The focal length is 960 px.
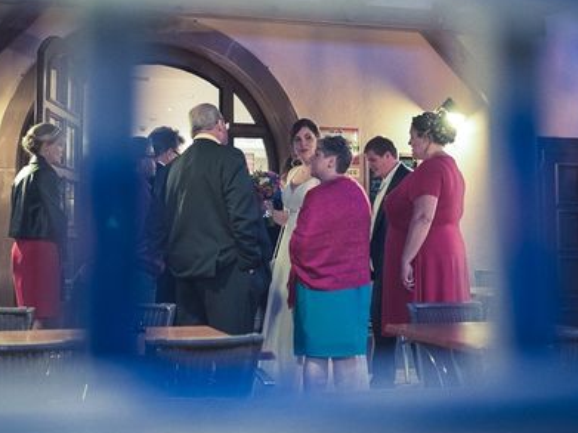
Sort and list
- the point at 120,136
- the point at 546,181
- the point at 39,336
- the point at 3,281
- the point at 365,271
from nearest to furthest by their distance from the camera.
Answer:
1. the point at 120,136
2. the point at 546,181
3. the point at 39,336
4. the point at 365,271
5. the point at 3,281

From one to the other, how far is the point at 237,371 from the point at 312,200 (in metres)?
1.56

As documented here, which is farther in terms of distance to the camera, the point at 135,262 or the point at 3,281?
the point at 3,281

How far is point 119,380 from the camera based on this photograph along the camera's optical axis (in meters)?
0.44

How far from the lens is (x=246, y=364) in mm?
2808

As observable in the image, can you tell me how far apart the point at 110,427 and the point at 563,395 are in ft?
0.70

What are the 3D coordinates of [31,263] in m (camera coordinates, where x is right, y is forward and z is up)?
(-1.16, 4.35, -0.21)

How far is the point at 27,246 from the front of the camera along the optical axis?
14.2ft

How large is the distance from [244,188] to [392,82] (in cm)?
526

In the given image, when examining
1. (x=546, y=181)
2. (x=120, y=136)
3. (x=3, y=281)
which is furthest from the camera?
(x=3, y=281)

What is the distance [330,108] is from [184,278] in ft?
15.2

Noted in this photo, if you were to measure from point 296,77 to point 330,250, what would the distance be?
4568 mm

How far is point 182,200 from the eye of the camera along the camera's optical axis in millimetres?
2772

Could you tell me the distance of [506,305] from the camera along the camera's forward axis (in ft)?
1.70

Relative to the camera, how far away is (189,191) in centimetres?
311

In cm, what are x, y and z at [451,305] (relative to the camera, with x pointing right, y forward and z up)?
(70, 419, -38)

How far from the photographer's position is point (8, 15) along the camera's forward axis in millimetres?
7619

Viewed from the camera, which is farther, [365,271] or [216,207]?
[365,271]

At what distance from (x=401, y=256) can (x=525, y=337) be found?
4067mm

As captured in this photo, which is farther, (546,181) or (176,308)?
(176,308)

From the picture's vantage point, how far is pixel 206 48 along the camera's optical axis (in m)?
8.11

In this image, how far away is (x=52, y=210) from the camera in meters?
4.20

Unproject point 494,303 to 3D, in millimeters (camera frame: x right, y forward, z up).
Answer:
(115, 543, -49)
